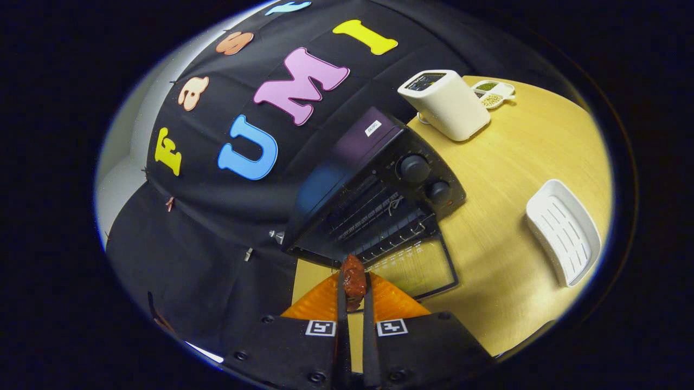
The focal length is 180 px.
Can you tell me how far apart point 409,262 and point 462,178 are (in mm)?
210

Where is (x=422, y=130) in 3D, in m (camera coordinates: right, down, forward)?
(0.219, -0.259, 0.490)

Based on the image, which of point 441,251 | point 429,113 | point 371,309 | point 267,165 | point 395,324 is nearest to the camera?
point 395,324

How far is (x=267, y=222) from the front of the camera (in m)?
0.922

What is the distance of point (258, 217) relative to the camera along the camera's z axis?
2.904 ft

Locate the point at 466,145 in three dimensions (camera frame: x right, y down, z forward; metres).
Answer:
(0.250, -0.143, 0.316)

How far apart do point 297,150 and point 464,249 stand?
2.460 feet

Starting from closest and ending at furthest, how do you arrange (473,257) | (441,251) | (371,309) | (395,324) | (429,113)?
(395,324)
(371,309)
(473,257)
(441,251)
(429,113)

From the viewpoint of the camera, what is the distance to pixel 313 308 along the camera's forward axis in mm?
81

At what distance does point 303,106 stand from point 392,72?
1.350 feet

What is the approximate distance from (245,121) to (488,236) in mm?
935

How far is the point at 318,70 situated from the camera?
0.514m

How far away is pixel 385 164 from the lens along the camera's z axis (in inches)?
7.94

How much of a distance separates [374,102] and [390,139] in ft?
1.932

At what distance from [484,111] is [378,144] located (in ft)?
0.939

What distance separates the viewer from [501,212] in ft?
0.657

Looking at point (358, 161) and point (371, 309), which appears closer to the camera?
point (371, 309)

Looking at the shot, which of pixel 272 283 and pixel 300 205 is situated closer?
pixel 300 205

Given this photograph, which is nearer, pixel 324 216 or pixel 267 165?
pixel 324 216

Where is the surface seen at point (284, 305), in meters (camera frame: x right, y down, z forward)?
(-0.367, 0.638, 0.745)

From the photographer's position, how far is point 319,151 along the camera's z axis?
748mm

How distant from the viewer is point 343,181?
0.226m

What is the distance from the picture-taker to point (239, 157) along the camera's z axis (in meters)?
0.719
